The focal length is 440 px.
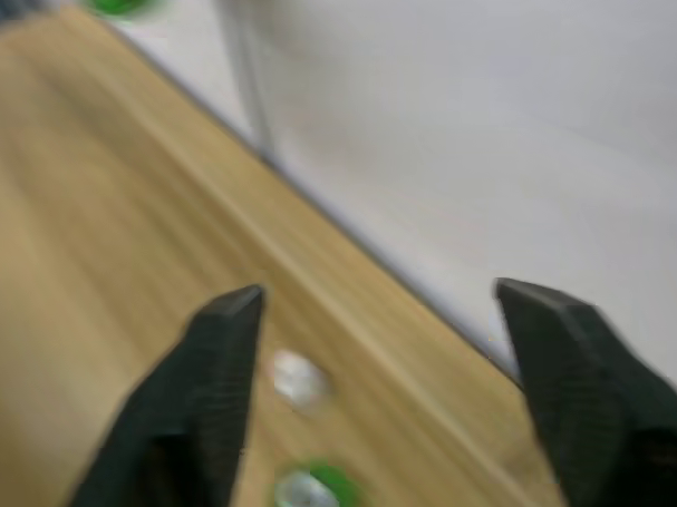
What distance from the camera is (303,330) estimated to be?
0.295 meters

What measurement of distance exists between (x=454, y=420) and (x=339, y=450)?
71 millimetres

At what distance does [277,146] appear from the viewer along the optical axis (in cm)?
41.0

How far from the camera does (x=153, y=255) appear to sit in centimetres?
33.1

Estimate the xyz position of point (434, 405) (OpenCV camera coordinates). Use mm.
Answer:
(59, 93, 266)

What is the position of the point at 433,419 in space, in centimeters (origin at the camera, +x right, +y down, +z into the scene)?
(5.7, 10.1, 26.2)

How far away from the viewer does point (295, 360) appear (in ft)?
0.930

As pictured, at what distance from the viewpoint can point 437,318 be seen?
0.972ft

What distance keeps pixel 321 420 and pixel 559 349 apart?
21.3 cm

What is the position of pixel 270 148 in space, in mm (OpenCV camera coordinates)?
(-63, -97, 402)

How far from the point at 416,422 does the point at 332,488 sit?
0.200 ft

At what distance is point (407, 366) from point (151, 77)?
380mm

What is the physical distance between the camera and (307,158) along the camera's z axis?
0.401 metres

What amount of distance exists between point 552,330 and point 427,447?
0.204 meters

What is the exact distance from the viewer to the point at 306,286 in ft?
1.022

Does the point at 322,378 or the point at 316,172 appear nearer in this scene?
the point at 322,378

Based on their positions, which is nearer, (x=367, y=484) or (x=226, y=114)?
(x=367, y=484)

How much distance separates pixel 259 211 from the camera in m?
0.347

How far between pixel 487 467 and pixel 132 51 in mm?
508

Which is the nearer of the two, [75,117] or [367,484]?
[367,484]

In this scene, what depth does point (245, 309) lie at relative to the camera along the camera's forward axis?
0.089 meters
